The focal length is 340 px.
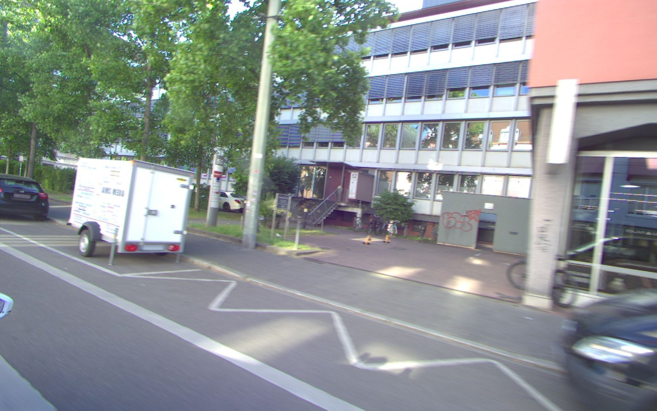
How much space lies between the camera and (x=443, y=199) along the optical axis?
1966cm

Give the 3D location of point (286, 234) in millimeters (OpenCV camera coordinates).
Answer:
(-1884, 827, 14680)

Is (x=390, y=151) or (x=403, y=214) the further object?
(x=390, y=151)

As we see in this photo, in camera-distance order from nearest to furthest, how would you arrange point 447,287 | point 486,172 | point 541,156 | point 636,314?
point 636,314, point 541,156, point 447,287, point 486,172

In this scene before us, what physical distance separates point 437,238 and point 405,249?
320 inches

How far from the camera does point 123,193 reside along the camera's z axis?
6.66m

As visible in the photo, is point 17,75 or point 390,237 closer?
point 390,237

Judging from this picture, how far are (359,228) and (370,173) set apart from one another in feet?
17.1

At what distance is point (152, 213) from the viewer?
6.99 metres

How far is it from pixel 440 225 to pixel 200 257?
49.0 feet

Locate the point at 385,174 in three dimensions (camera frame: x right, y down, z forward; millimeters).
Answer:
(4415, -3066, 26820)

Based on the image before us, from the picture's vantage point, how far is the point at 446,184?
25.6 metres

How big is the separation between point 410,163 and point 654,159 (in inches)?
691

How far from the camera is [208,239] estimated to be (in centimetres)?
1139

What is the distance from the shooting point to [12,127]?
23.6 metres

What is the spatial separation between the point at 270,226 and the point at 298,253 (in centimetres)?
661

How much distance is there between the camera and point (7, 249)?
22.9 ft

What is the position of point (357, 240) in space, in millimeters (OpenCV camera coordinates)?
(1291, 1177, 15842)

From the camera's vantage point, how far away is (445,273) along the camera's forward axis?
372 inches

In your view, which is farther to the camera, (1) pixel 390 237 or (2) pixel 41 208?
(1) pixel 390 237

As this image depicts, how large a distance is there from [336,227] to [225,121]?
1110cm

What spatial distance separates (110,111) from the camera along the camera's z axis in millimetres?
14970

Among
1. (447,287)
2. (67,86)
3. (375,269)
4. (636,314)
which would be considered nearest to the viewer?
(636,314)
